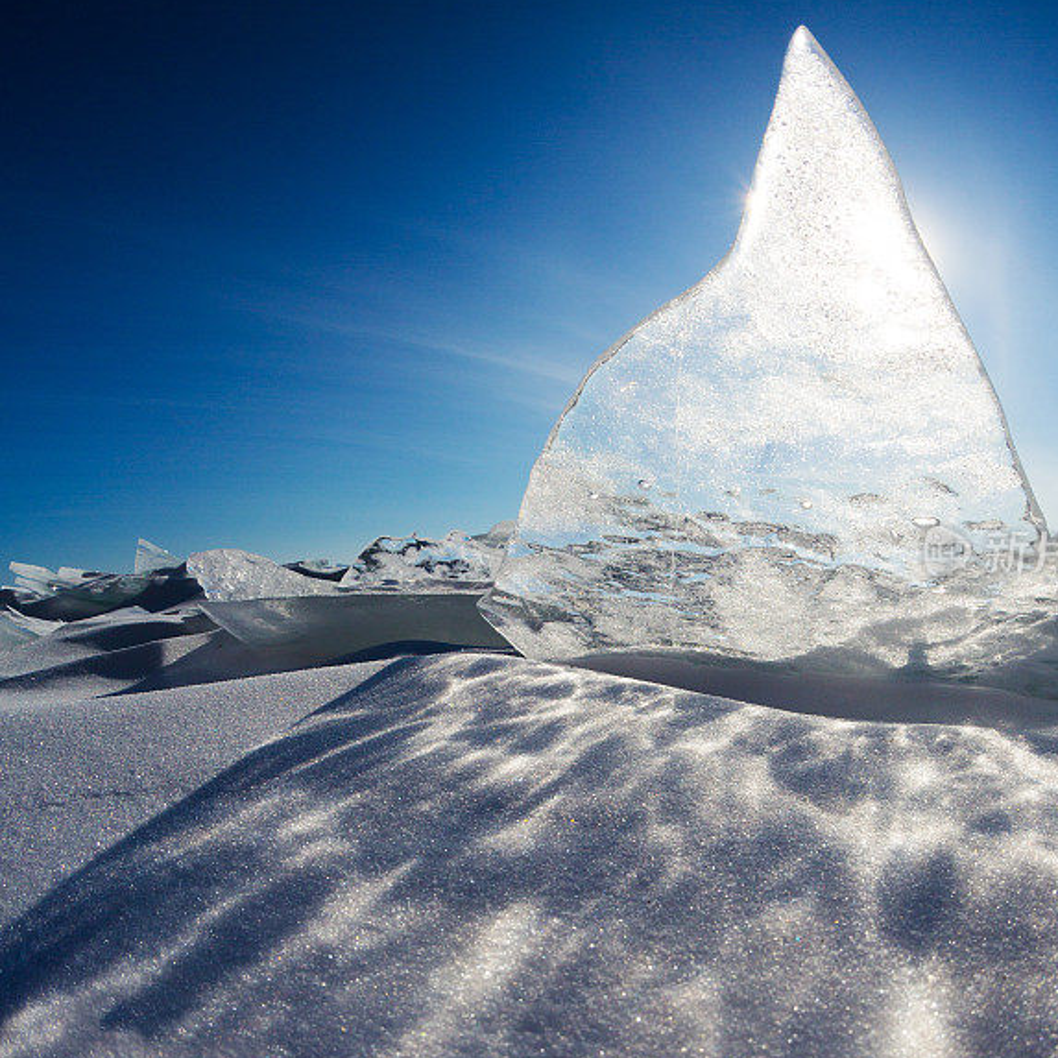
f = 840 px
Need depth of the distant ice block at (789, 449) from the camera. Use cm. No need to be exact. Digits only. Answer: 110
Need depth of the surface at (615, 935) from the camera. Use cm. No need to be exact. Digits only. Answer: 61
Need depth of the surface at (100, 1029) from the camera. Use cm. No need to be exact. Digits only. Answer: 58
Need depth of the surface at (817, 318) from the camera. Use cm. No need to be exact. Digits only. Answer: 106
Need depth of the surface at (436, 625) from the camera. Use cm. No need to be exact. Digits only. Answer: 150
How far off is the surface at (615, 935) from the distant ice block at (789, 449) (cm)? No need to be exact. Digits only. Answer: 67
